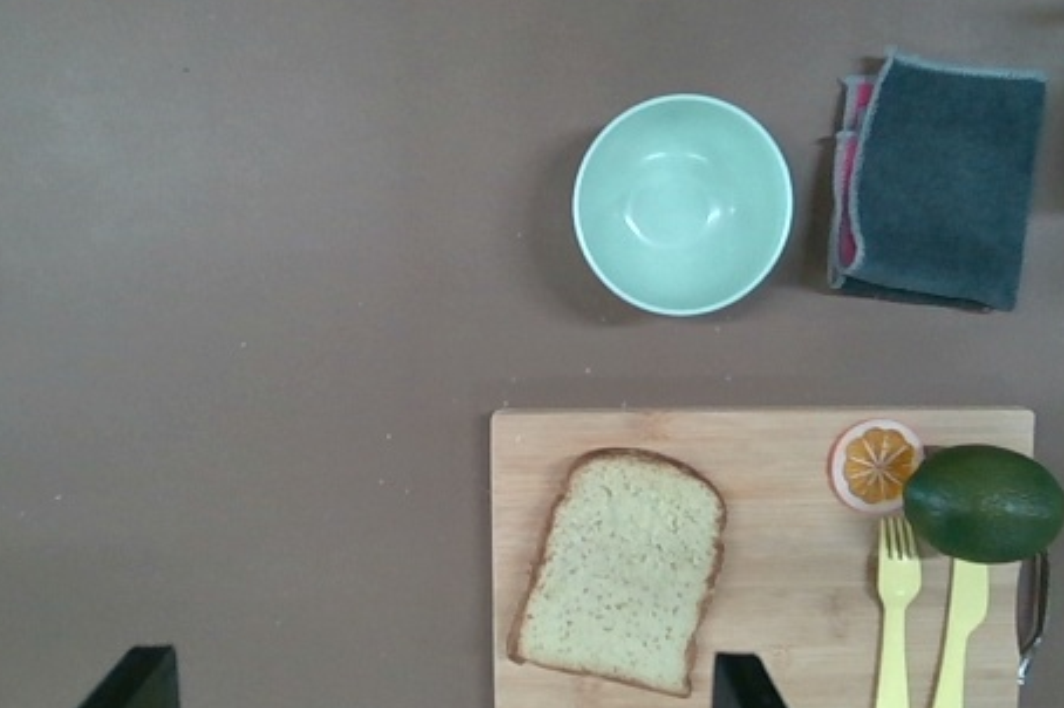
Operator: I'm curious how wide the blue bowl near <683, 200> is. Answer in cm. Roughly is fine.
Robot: Around 12 centimetres across.
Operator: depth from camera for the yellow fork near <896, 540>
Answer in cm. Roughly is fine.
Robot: Close to 55 centimetres.
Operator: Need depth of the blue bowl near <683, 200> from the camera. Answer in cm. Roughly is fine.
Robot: The depth is 54 centimetres.
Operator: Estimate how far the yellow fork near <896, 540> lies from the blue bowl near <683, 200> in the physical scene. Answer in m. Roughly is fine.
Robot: About 0.24 metres, straight-line.
